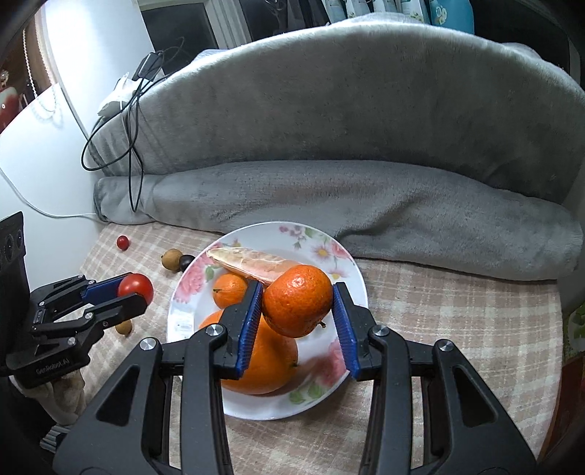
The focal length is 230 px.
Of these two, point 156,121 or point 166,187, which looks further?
point 166,187

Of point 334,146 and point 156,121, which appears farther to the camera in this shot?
point 156,121

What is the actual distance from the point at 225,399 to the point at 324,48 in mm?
274

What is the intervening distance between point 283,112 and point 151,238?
291mm

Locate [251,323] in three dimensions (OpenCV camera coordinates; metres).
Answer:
(-0.018, 0.039, 0.088)

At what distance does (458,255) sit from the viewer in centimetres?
15.8

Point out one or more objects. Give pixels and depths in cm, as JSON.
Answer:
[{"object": "mandarin", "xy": [297, 300], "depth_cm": 10.2}, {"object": "plate", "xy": [255, 234], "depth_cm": 22.8}]

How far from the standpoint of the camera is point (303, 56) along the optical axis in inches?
5.43

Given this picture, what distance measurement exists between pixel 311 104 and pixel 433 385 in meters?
0.204

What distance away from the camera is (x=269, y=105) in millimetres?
184

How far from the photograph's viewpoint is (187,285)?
205 millimetres

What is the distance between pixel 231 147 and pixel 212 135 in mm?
28

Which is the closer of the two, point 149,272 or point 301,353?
point 301,353

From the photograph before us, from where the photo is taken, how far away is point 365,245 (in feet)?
0.672

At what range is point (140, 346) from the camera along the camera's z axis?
0.060 meters

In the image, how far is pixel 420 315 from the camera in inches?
6.40

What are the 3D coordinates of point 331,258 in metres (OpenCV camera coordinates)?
(0.032, 0.023, 0.191)

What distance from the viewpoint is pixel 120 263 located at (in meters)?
0.304
